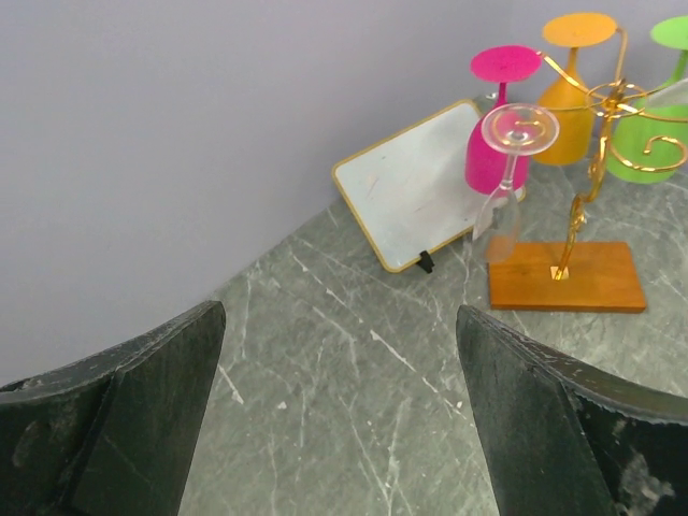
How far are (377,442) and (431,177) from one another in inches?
17.24

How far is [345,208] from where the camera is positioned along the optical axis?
853 mm

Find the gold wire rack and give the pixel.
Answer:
(581, 210)

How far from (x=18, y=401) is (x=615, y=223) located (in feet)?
2.720

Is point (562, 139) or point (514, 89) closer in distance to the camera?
point (562, 139)

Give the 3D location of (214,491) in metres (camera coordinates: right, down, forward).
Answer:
(-0.178, 0.320, 0.579)

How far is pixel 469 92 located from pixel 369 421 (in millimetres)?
743

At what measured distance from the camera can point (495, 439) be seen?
11.0cm

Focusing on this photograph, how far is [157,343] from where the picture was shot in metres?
0.103

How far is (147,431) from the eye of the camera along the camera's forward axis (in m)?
0.095

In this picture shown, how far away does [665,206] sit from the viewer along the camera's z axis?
0.707m

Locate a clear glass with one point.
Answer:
(505, 177)

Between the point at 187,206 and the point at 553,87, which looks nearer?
the point at 553,87

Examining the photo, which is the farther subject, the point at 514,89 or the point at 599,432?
the point at 514,89

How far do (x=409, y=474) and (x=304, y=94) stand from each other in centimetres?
58.2

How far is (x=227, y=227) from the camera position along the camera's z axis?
73.0cm

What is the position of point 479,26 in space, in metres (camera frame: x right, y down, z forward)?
(0.277, -0.474, 0.843)

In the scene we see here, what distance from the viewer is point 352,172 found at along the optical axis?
2.349ft

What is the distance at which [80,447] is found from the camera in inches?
2.79
